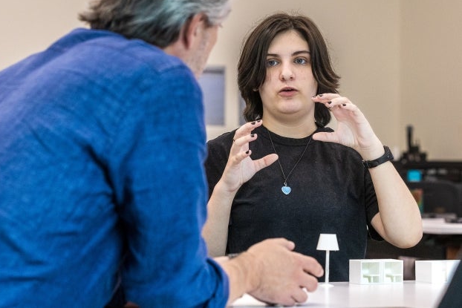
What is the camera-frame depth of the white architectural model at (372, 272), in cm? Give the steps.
Opposite edges: (349, 271), (403, 271)
Physical size across the line of sight ≈ 10.7 cm
Size in the image = 403 - 349 = 54 px
Focal length ≈ 1810 px
Distance from the camera = focal length * physical size / size in the image = 1810 * 10.7 / 54 = 358.6 cm
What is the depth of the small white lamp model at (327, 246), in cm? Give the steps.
Opposite edges: (336, 235), (324, 284)
Physical size across the line of sight ≈ 9.6 cm
Size in the image = sqrt((336 - 324)^2 + (284 - 235)^2) = 50 px
Distance from the camera = focal length * physical size / size in the image = 1810 * 9.6 / 50 = 347.5 cm
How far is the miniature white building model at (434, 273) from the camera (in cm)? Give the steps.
Opposite edges: (414, 263), (459, 262)
Physical size across the line of sight ≈ 8.8 cm
Size in the image = sqrt((459 - 414)^2 + (263 - 262)^2) = 45 px
Distance from the camera = focal length * physical size / size in the image = 1810 * 8.8 / 45 = 354.0 cm
